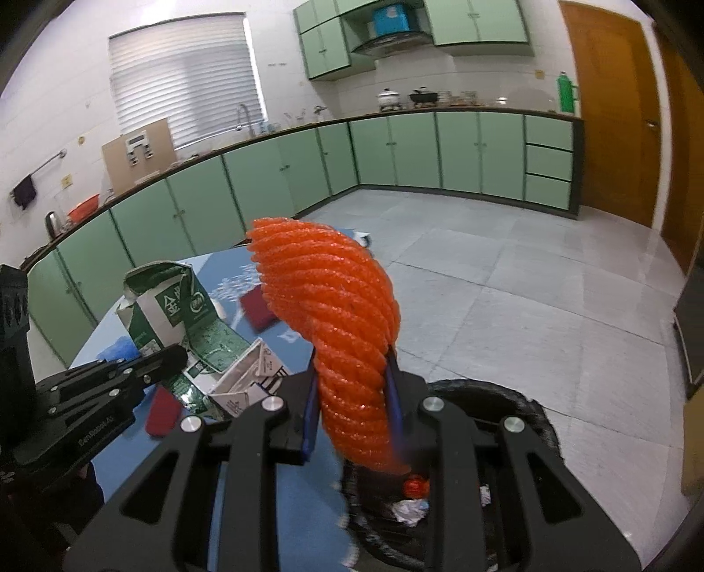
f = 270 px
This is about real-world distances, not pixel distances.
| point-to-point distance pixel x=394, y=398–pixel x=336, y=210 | 2296 mm |
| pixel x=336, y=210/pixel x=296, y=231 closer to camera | pixel x=296, y=231 |
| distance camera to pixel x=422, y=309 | 1052 mm |
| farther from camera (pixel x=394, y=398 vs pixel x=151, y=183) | pixel x=151, y=183 |
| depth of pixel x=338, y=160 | 2387 mm |
